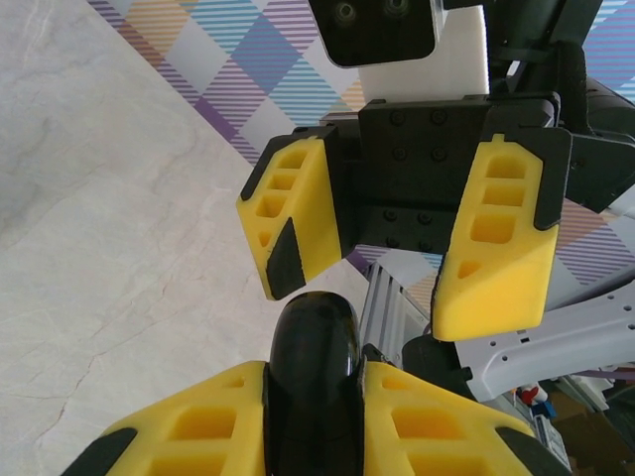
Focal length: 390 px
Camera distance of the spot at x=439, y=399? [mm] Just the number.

70

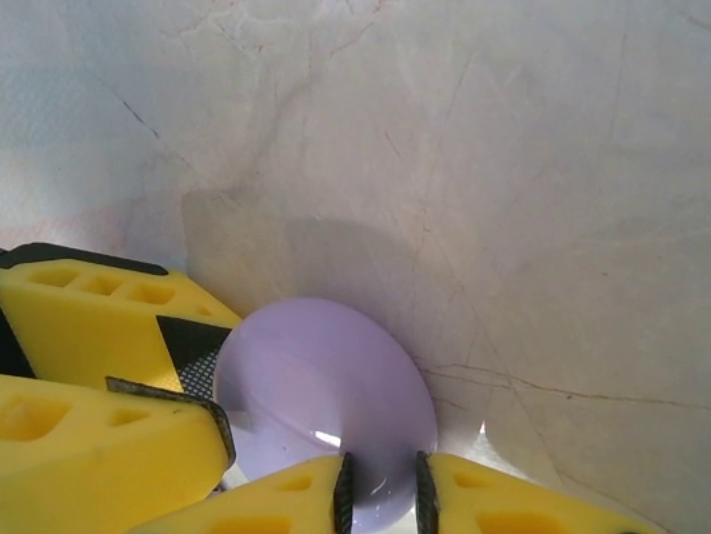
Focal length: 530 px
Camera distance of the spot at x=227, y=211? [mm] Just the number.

127

